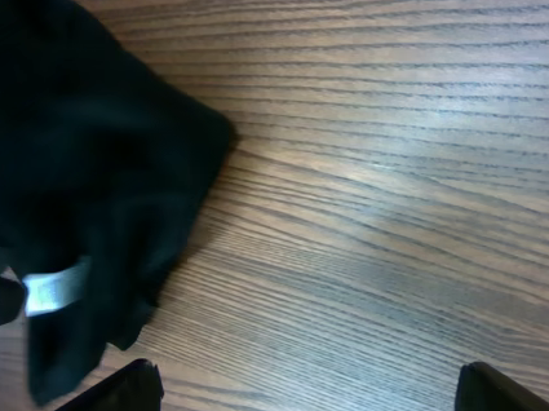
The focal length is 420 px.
TCP lateral offset to the gathered black fabric @ (76, 151): left by 0.139m
jaw tips to the gathered black fabric @ (76, 151) forward along the gripper's axis: 0.172m
Aim at the gathered black fabric @ (76, 151) image vertical direction: up
